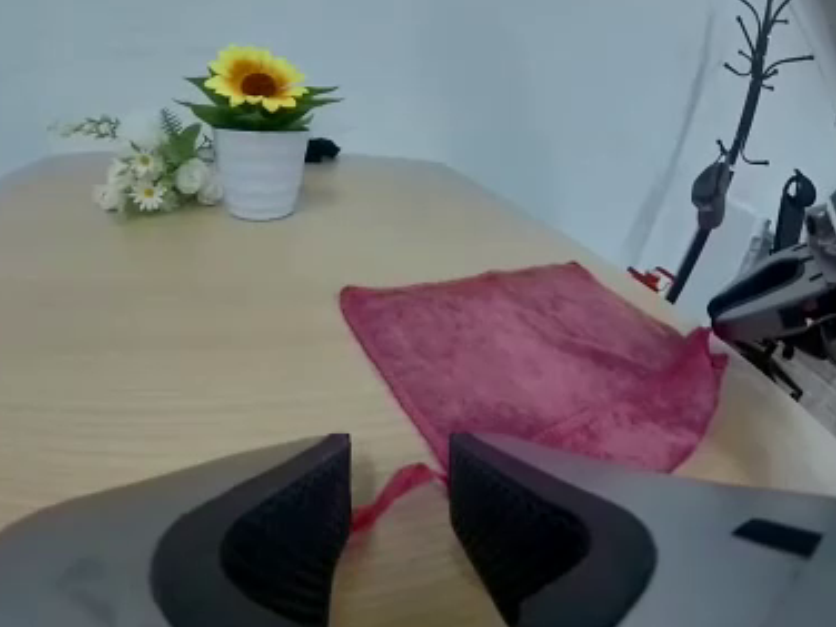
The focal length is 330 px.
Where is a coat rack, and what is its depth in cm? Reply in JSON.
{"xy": [712, 216], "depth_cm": 101.8}
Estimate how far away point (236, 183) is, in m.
0.325
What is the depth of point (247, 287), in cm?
23.9
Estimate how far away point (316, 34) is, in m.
0.654
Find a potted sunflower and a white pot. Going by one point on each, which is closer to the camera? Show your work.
Potted sunflower: pixel (256, 110), depth ~ 27.8 cm
White pot: pixel (263, 165), depth ~ 31.8 cm
Depths: 27.8 < 31.8
Answer: potted sunflower
